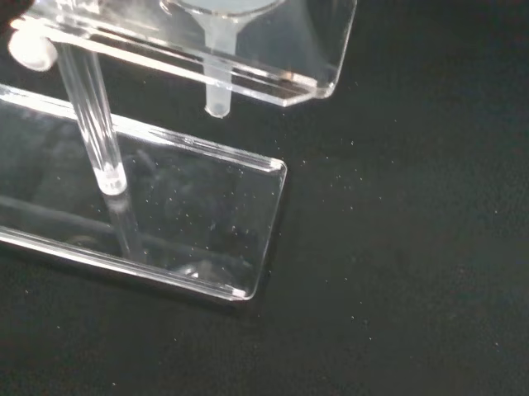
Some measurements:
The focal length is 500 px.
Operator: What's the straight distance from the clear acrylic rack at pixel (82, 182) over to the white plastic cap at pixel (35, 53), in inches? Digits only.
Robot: 6.0
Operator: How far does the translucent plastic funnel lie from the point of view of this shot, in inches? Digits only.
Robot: 5.5
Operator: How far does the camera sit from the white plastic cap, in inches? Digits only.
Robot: 6.4
